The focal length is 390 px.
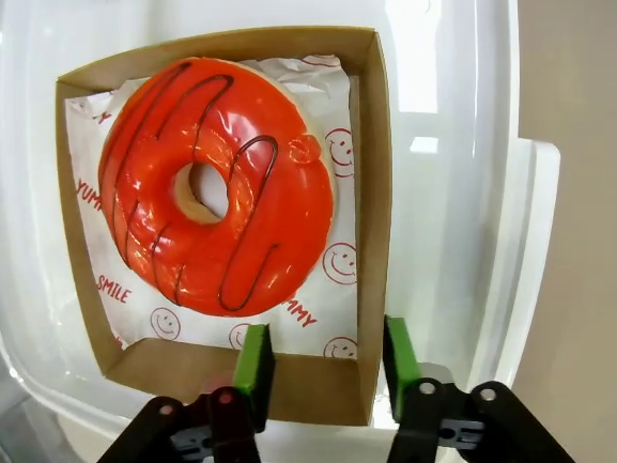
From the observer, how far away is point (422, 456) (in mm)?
73

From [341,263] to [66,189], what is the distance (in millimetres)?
121

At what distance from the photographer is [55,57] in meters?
0.16

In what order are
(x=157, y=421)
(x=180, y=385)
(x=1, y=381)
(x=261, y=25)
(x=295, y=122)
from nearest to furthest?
(x=157, y=421) → (x=295, y=122) → (x=261, y=25) → (x=180, y=385) → (x=1, y=381)

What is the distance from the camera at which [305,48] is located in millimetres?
117

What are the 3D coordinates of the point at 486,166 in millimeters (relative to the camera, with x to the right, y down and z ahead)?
(65, -24, 131)

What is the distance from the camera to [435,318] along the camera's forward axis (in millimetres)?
152

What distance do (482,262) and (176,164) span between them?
0.12m

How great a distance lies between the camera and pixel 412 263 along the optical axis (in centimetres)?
14.8

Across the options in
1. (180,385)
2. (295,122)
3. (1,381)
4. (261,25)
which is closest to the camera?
(295,122)

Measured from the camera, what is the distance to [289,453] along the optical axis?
0.577 ft

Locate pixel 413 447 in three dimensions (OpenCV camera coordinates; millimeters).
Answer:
(24, 49, 77)

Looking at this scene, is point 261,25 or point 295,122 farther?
point 261,25

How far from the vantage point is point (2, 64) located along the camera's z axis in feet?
0.55

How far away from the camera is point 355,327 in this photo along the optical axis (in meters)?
0.16

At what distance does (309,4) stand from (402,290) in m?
0.12

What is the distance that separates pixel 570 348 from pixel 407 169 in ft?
0.39

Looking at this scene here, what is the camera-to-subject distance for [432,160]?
13.7cm

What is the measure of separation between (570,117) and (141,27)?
18.8 cm

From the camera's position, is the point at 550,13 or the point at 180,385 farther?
the point at 180,385

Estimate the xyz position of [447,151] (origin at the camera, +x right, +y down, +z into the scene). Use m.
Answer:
(0.051, -0.029, 0.135)

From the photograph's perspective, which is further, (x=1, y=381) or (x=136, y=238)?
(x=1, y=381)

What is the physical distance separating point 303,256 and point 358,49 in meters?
0.07
